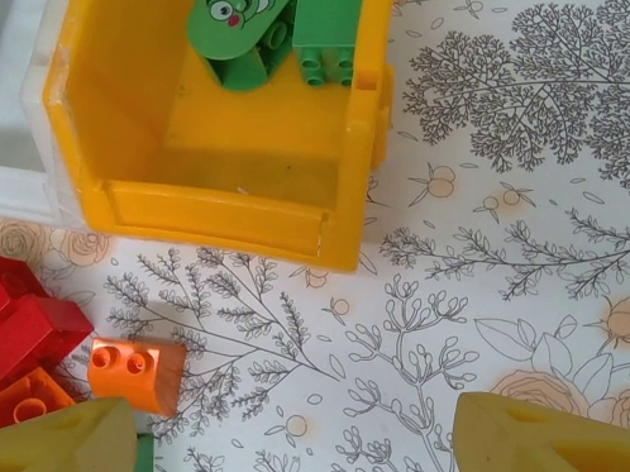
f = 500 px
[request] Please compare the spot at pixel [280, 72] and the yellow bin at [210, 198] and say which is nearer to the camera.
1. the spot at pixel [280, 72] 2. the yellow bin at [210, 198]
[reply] 2
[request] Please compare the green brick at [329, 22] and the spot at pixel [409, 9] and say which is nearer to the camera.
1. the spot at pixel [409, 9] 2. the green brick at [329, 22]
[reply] 2
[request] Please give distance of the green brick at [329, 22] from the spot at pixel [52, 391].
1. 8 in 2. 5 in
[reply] 1
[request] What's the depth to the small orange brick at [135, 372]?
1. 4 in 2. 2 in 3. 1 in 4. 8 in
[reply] 4
